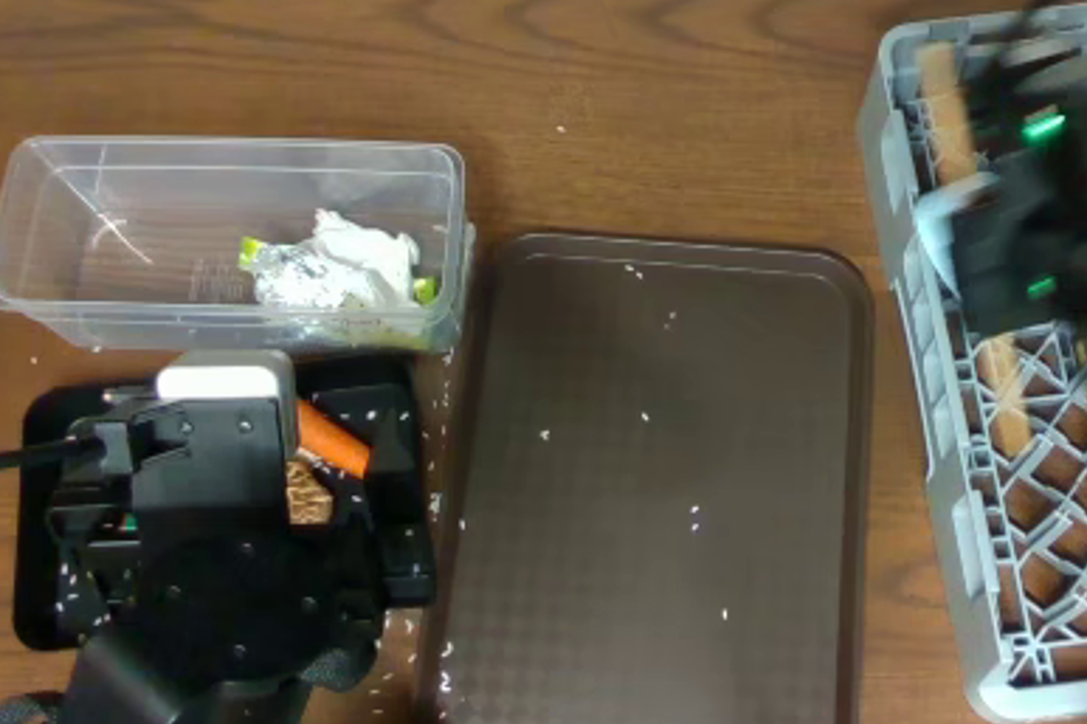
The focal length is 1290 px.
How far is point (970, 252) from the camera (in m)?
0.611
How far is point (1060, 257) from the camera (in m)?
0.562
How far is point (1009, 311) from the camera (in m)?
0.624
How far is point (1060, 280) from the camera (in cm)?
55.6
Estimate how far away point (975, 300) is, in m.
0.619
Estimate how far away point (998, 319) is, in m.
0.624
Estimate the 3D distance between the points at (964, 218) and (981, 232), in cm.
1.1
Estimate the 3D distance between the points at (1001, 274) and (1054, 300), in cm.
5.5
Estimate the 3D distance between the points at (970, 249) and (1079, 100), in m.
0.128
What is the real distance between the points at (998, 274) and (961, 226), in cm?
3.1
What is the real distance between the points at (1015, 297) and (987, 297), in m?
0.013
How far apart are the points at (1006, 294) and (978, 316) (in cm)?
1.7
